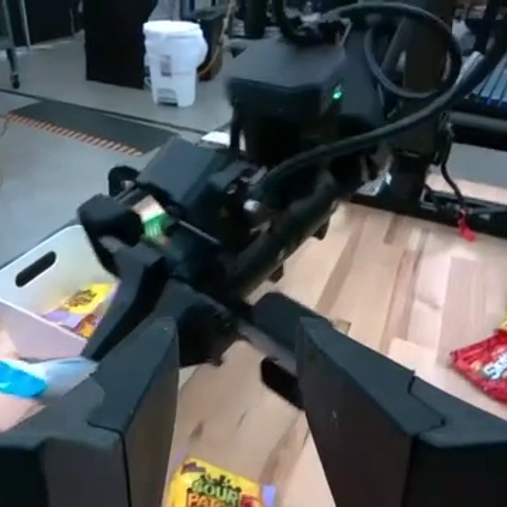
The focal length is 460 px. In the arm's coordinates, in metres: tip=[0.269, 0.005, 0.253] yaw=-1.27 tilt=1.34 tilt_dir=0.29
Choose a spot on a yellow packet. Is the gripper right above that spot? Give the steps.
Yellow packet: pixel (214, 485)
Where the gripper would land: below the image
Gap right in the image ≈ 0.016 m
Gap up in the image ≈ 0.106 m
Image right, in the arm's axes = (cos(yaw), sin(yaw)) = (cos(-1.27), sin(-1.27)) = (0.296, -0.955)
Image up, in the arm's axes = (-sin(yaw), cos(yaw)) = (0.955, 0.296)
Move = gap right * image right + gap up * image up = 0.016 * (0.296, -0.955) + 0.106 * (0.955, 0.296) = (0.106, 0.016) m
Goal = tip + move = (0.269, 0.005) + (0.106, 0.016) = (0.375, 0.021) m
Length of the move = sqrt(0.106^2 + 0.016^2) = 0.107 m
Lined up (within 0.02 m)? 0.107 >= 0.02, so no
